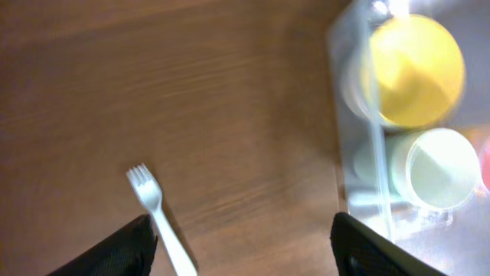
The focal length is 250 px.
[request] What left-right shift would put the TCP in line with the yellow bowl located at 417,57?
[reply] 212 millimeters to the right
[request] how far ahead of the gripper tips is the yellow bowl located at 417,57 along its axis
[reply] approximately 247 millimeters
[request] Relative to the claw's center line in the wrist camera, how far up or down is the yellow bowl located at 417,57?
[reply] 29 millimeters up
